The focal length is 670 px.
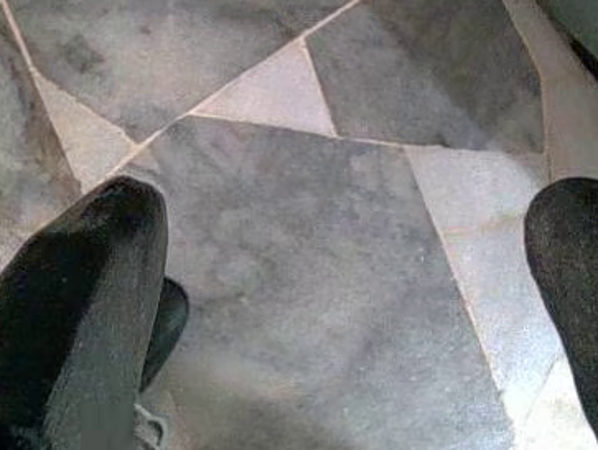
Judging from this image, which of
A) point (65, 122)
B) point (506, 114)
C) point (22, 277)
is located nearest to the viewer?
point (22, 277)

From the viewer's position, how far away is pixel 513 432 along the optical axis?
0.719 m

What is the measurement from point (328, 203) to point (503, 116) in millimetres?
213

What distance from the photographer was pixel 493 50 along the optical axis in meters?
0.696

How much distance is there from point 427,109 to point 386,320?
0.218 m

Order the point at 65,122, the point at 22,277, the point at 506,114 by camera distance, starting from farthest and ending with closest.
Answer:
the point at 506,114
the point at 65,122
the point at 22,277

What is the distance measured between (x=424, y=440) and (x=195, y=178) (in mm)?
350

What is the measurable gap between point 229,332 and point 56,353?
0.597m

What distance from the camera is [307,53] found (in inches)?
25.68

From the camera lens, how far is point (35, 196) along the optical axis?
612 millimetres

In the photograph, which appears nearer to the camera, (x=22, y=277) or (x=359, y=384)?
(x=22, y=277)

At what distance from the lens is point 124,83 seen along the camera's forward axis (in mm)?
620

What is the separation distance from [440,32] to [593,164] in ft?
0.737

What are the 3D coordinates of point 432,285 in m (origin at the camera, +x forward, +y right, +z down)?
(0.691, 0.135, 0.061)

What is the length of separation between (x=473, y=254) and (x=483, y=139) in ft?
0.396

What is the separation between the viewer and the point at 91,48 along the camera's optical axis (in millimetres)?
614

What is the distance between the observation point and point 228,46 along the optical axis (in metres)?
0.637

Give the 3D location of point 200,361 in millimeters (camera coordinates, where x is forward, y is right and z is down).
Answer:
(645, -94, 128)

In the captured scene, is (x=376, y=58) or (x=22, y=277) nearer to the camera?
(x=22, y=277)

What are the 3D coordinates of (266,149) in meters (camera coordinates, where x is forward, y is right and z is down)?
(0.648, -0.032, -0.074)

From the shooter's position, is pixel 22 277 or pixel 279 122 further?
pixel 279 122

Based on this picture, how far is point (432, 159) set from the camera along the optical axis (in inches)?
26.97

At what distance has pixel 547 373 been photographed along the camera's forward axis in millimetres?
724
